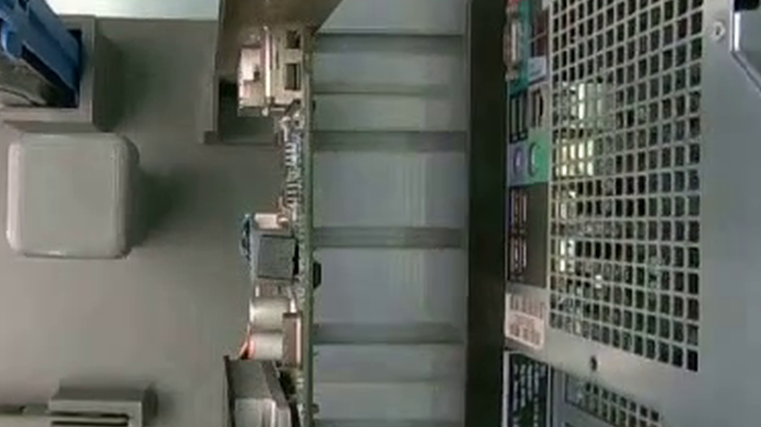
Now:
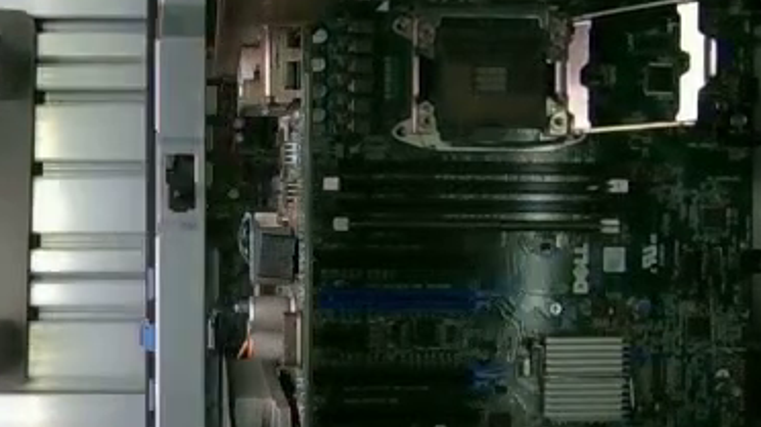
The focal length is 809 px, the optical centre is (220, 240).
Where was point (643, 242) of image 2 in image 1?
out of view
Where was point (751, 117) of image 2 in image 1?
out of view
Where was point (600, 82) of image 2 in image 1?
out of view
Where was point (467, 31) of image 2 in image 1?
out of view
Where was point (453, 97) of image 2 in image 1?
out of view
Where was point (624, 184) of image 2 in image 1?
out of view
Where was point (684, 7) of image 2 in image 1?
out of view
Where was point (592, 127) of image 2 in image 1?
out of view
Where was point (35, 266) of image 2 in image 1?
hidden
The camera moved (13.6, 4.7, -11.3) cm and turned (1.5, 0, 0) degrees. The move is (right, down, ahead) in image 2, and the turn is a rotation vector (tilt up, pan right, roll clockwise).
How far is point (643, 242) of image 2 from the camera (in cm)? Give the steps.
Match in image 1: out of view, so can't triangulate
Depth ≈ 42.7 cm
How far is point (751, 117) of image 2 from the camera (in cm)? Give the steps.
Match in image 1: out of view, so can't triangulate
Depth ≈ 42.6 cm
